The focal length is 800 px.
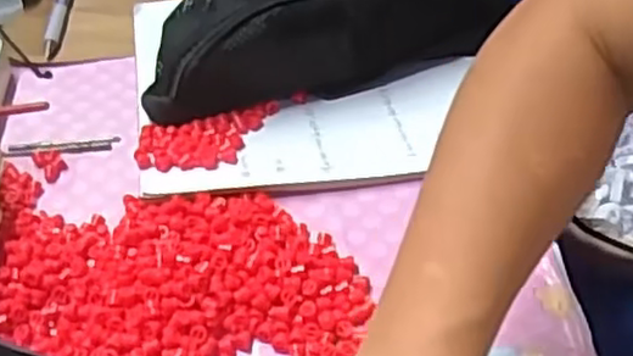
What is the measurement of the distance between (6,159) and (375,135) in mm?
268

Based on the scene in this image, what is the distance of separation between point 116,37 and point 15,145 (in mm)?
147

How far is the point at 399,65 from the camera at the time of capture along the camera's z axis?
608 mm

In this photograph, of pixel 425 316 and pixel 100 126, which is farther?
pixel 100 126

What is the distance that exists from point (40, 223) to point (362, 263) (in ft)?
0.69

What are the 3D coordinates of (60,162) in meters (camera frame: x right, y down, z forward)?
(-0.185, -0.011, 0.561)

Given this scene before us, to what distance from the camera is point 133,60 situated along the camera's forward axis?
644mm

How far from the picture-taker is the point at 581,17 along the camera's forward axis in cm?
34.1

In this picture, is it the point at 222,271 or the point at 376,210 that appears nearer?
the point at 222,271

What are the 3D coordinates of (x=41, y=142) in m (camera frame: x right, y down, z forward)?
(-0.204, -0.026, 0.577)

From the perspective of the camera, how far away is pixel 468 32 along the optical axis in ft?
1.99

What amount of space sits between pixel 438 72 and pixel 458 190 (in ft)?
0.94

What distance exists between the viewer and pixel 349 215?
0.53 m

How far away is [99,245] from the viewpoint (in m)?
0.49

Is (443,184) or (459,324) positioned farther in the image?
(443,184)

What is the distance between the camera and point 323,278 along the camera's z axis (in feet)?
1.57

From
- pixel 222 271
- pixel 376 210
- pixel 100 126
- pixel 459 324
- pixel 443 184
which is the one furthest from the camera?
pixel 100 126

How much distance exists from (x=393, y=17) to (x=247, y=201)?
0.569 feet

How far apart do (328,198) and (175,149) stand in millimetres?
110

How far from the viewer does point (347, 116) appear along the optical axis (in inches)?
22.89

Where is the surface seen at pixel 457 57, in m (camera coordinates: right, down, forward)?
(0.107, -0.093, 0.624)

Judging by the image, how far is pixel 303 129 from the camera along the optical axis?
571 mm

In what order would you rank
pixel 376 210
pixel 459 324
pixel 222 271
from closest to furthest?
pixel 459 324
pixel 222 271
pixel 376 210
